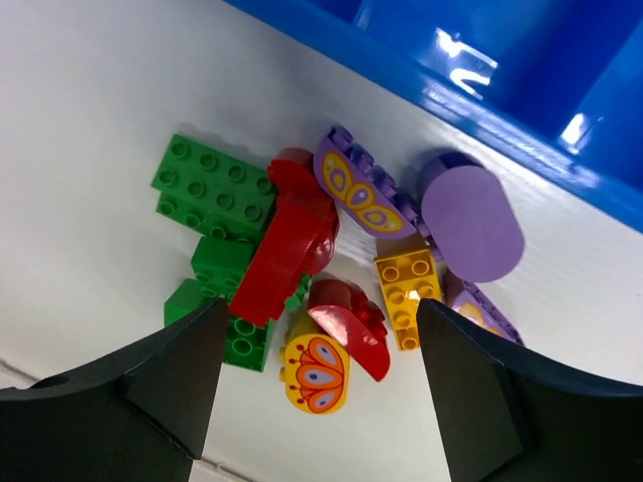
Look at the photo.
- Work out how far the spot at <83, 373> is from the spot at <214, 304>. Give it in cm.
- roughly 5.4cm
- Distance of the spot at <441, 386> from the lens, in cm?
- 11.7cm.
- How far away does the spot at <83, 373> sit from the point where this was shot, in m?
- 0.078m, roughly.
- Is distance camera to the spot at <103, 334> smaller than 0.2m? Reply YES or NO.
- NO.
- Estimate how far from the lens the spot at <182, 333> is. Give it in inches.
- The depth is 4.0in.
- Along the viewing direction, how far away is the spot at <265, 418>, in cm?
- I'd estimate 30.0cm.
